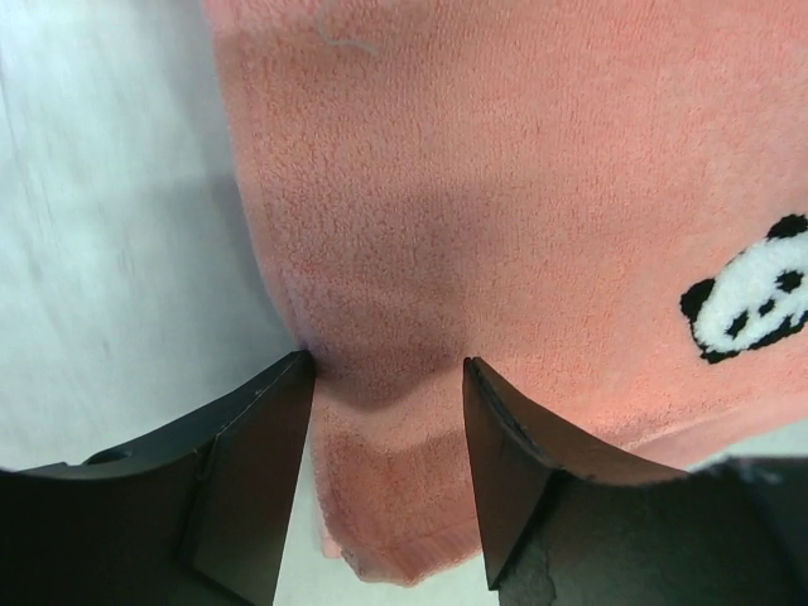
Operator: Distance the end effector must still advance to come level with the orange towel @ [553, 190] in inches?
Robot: 1.4 in
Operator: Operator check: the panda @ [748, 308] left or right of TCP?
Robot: Right
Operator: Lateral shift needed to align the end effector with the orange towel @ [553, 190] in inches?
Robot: 1.9 in to the right
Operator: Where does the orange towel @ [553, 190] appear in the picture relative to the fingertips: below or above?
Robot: Above
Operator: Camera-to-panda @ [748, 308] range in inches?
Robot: 7.5 in
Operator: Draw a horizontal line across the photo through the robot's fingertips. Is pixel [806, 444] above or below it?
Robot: Below
